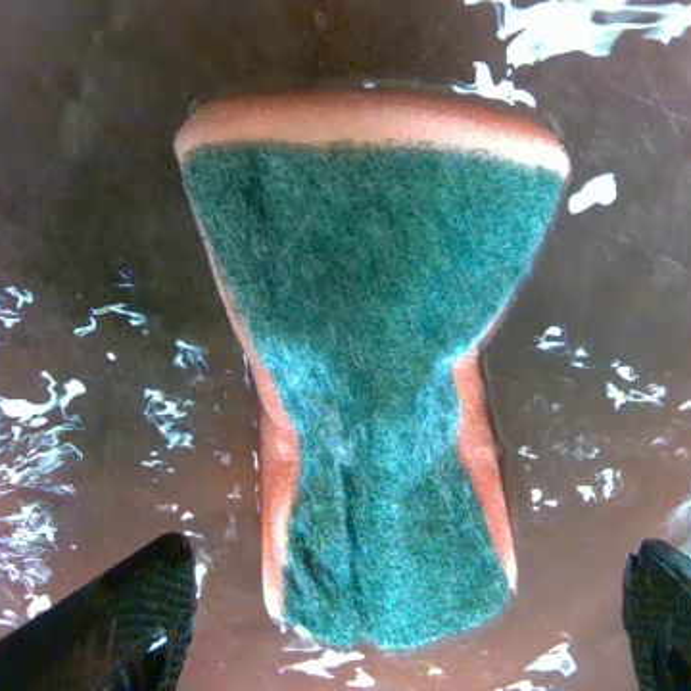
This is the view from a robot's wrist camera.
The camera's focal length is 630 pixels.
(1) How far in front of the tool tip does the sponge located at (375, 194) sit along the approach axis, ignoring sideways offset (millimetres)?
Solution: 20 mm
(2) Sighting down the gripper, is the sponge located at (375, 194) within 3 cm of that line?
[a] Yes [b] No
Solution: [b] No
